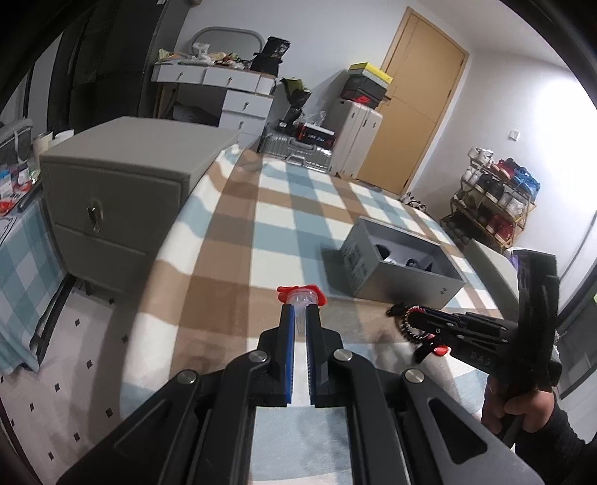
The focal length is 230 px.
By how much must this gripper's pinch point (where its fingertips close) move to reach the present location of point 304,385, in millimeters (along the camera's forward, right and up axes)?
(43, 5, -76)

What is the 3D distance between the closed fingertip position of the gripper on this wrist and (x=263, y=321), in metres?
0.093

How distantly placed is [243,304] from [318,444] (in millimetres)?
148

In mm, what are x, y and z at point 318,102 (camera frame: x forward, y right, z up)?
(1772, 177, 1407)

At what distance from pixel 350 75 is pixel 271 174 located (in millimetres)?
1786

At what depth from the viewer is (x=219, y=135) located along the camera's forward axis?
48.2cm

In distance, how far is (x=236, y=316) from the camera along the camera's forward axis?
0.205 metres

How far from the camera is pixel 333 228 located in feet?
1.306

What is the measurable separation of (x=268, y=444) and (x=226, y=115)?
1771 mm

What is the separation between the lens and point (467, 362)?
133 millimetres

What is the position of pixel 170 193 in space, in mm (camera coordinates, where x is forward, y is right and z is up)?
(299, -194, 93)

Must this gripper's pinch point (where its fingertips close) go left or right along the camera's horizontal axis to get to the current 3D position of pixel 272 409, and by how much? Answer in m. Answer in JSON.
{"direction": "left", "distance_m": 0.021}

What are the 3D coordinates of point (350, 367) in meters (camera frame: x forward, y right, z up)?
(0.070, 0.017, -0.038)

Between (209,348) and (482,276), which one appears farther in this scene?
(482,276)

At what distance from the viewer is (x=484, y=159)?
4.037ft

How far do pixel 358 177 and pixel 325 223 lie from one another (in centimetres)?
218.6

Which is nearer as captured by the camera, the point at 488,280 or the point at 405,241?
the point at 405,241

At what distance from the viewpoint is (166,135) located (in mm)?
398

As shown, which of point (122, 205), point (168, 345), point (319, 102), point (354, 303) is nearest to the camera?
point (168, 345)

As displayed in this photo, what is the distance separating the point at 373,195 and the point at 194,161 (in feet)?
1.648

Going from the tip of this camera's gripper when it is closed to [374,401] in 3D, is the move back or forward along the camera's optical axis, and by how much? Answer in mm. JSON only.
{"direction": "back", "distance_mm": 77}

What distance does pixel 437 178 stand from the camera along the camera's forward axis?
208.5 centimetres

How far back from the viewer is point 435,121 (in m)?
1.905

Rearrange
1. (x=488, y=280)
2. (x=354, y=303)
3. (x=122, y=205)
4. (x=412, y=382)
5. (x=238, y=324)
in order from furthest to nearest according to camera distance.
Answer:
(x=488, y=280) → (x=122, y=205) → (x=354, y=303) → (x=238, y=324) → (x=412, y=382)

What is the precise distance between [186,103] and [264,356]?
7.335 ft

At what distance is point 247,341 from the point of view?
0.189 metres

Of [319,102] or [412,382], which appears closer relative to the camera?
[412,382]
